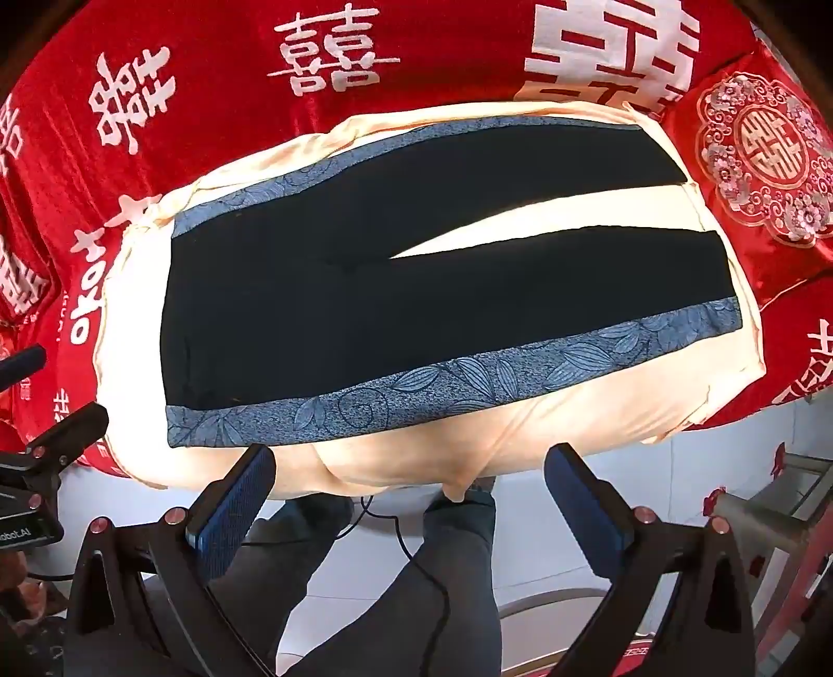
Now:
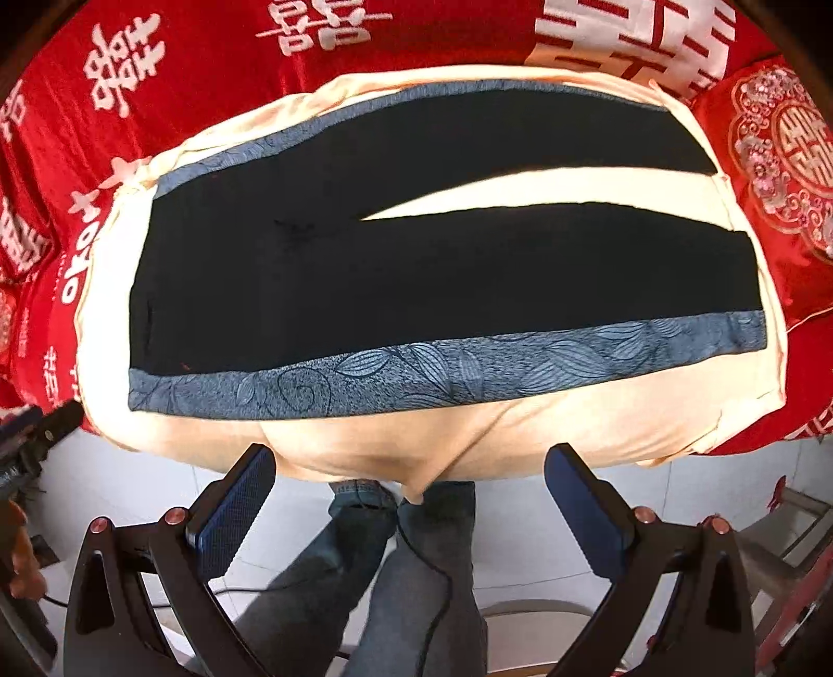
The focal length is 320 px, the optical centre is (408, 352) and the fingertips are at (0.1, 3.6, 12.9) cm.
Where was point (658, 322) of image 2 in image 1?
[647, 319]
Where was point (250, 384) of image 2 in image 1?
[309, 408]
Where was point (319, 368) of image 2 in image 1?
[378, 387]
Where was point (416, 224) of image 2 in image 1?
[446, 258]
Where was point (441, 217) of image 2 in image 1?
[466, 251]
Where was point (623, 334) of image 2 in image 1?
[621, 333]
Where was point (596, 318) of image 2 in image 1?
[599, 323]
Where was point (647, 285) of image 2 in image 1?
[636, 290]
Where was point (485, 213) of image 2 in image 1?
[503, 245]
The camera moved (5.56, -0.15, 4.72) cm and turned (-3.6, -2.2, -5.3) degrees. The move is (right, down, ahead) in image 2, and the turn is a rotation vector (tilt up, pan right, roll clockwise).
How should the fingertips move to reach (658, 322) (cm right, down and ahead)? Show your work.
Match in image 1: (647, 319)
Lens distortion: too large to triangulate
Depth by eye ≈ 22.1 cm
Right of the camera ≈ 22.3 cm
Down from the camera ≈ -2.7 cm
From the fingertips = (right, down, depth) - fingertips = (22.3, -2.7, 22.1) - (0.1, 3.6, 12.9) = (22.2, -6.3, 9.2) cm
Is that point where the fingertips would close? no
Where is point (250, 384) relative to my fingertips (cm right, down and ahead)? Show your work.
Match in image 1: (309, 408)
Lens distortion: too large to triangulate
Depth by eye ≈ 28.1 cm
Right of the camera ≈ -15.3 cm
Down from the camera ≈ 3.1 cm
From the fingertips = (right, down, depth) - fingertips = (-15.3, 3.1, 28.1) - (0.1, 3.6, 12.9) = (-15.4, -0.5, 15.2) cm
Is that point where the fingertips would close? no
